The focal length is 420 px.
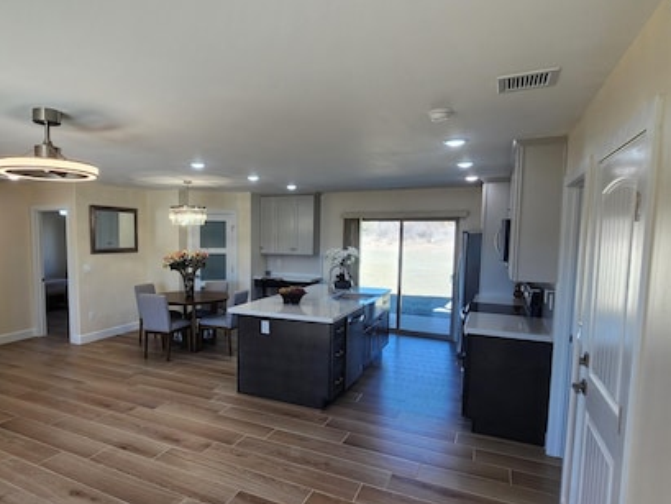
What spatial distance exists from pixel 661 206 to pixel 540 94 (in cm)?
115

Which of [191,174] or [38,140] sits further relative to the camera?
[191,174]

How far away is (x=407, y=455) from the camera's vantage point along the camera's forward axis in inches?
123

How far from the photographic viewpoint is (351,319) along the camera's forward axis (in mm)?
4223

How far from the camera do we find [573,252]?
3.02 meters

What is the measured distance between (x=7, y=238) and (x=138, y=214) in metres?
1.86

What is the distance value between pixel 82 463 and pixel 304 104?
2.76 metres

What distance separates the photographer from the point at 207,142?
312 cm

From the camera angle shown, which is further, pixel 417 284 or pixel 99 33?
pixel 417 284

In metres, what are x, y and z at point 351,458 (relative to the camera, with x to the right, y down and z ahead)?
(0.09, 1.45, 3.00)

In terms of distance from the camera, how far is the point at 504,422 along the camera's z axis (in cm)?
348

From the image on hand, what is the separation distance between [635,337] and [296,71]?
5.17 ft

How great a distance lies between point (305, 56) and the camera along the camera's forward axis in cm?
169

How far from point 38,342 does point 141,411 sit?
315cm

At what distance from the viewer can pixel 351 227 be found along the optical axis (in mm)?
7073

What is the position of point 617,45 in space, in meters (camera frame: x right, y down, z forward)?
(1.03, -0.78, 1.78)

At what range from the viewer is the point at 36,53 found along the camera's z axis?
1475 millimetres

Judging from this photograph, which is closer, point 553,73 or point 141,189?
point 553,73

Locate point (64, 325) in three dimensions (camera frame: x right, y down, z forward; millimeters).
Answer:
(-4583, 1253, 6335)

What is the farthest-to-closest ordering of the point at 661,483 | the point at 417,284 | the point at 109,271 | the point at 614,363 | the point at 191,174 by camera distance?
the point at 417,284
the point at 109,271
the point at 191,174
the point at 614,363
the point at 661,483

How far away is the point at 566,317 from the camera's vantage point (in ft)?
10.1

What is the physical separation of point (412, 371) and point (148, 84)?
4.23 meters

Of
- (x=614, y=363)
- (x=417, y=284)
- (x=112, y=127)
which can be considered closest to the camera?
(x=614, y=363)
